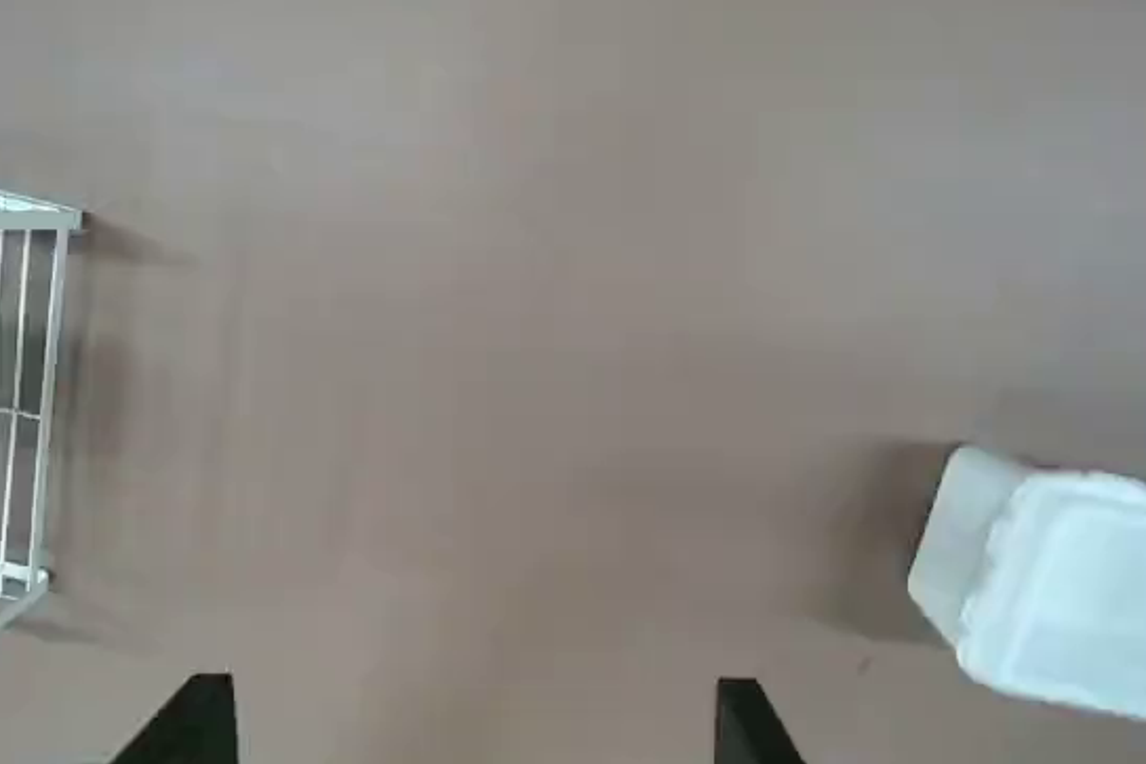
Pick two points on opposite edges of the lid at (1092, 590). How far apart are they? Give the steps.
Real span ≈ 15.0 cm
Edges: (1071, 705), (1113, 477)
Span in the image = √((1113 − 1071)² + (705 − 477)²) = 232 px
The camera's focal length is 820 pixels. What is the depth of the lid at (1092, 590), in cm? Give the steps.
Distance = focal length × real span / span in the image = 820 × 15.0 / 232 = 53.0 cm
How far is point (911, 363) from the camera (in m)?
0.610
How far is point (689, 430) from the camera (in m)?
0.627
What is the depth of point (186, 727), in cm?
12.1
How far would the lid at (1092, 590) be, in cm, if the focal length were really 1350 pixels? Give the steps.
Distance = focal length × real span / span in the image = 1350 × 15.0 / 232 = 87.3 cm
